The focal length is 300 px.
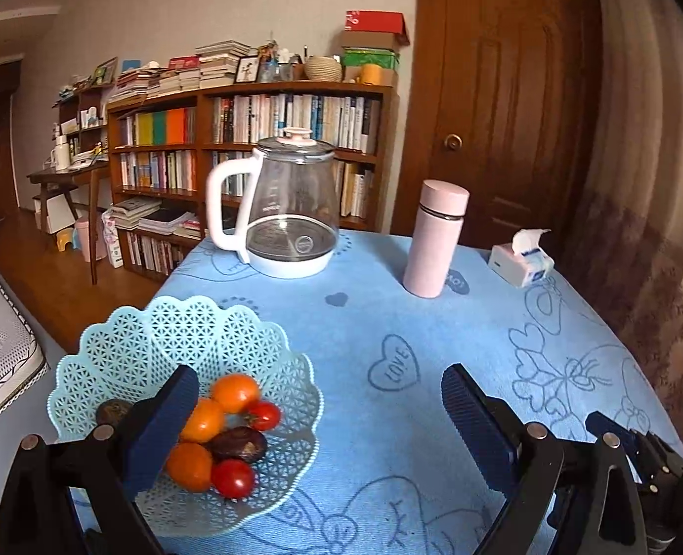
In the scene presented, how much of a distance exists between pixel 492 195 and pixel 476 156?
17.6 cm

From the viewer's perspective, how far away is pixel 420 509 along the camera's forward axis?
179 millimetres

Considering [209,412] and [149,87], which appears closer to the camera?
[209,412]

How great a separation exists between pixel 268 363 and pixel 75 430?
180 millimetres

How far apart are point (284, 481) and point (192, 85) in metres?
1.468

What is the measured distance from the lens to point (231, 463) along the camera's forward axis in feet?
0.529

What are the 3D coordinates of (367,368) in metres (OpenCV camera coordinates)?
(0.028, 0.094, 0.306)

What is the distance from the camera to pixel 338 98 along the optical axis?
3.291ft

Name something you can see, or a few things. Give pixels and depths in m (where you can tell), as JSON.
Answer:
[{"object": "tissue box", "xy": [521, 261], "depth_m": 0.486}, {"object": "bookshelf", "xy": [247, 132], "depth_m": 1.160}, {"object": "pink flask", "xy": [435, 241], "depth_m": 0.395}, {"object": "brown door", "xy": [504, 107], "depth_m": 0.966}, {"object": "dark brown avocado-like fruit", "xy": [238, 445], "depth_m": 0.180}, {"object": "glass kettle", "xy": [289, 206]}]

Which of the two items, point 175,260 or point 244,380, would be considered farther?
point 175,260

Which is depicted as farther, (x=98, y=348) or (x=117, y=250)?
(x=117, y=250)

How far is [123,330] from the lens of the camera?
22.3 cm

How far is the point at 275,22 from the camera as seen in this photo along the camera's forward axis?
103.9cm

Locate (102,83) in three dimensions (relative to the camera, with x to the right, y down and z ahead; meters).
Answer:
(-1.680, -1.433, 1.332)

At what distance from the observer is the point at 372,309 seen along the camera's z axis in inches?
15.40

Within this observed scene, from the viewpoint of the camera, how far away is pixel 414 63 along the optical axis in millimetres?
992

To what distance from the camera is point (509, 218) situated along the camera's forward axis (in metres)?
1.153

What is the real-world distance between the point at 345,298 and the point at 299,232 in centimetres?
10.9
